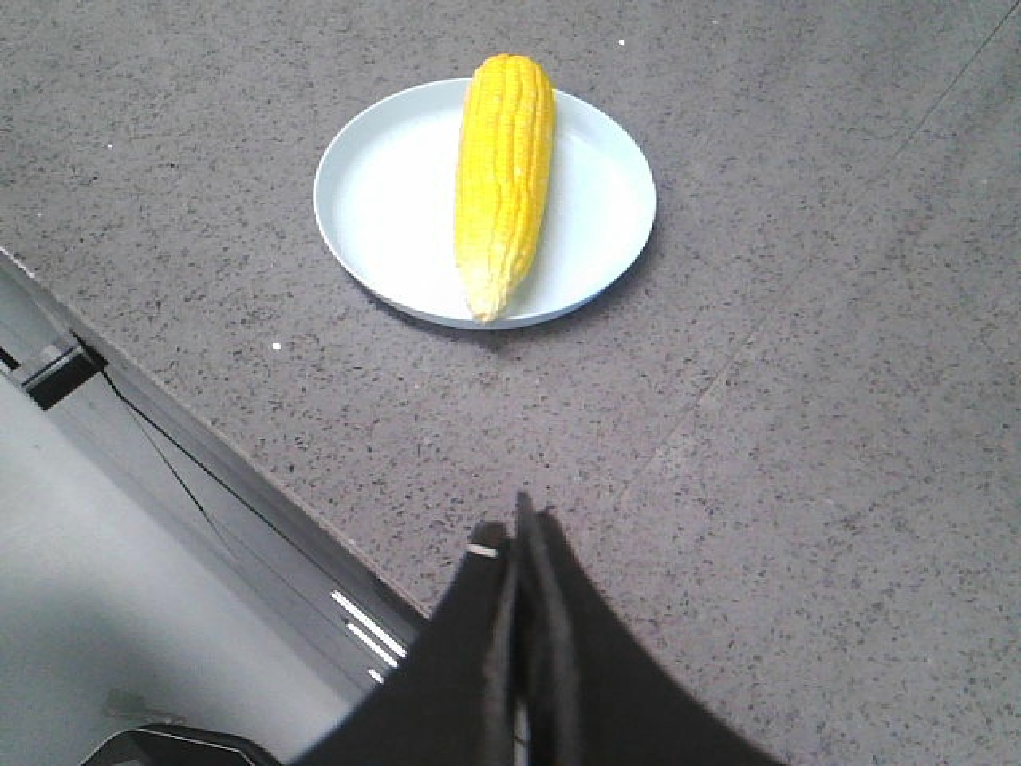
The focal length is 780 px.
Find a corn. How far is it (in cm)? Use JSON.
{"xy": [504, 152], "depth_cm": 39.7}
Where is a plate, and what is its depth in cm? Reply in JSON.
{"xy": [385, 174], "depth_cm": 45.0}
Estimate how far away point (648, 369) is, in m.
0.386
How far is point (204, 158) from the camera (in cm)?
45.6
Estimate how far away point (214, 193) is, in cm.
44.0
